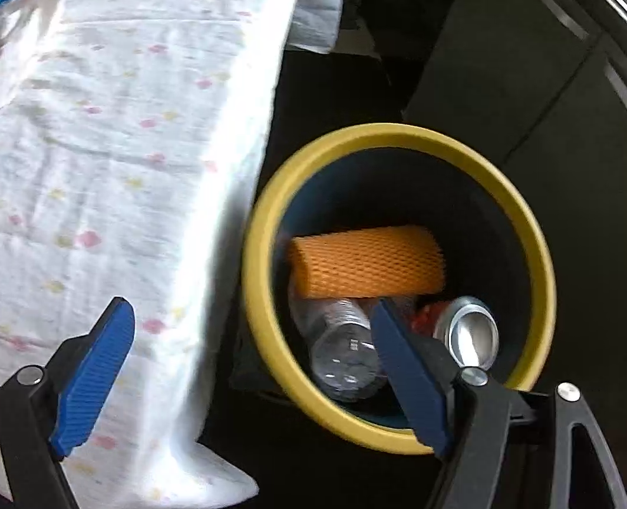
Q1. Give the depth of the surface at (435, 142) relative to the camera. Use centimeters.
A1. about 26.9 centimeters

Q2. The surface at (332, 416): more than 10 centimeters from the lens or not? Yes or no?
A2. yes

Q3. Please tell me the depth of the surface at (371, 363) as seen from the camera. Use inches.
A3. about 10.3 inches

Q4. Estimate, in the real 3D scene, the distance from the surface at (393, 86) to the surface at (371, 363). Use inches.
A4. about 42.8 inches

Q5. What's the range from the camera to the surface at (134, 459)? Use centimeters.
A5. about 12.4 centimeters

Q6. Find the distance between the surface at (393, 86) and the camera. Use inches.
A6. about 43.8 inches

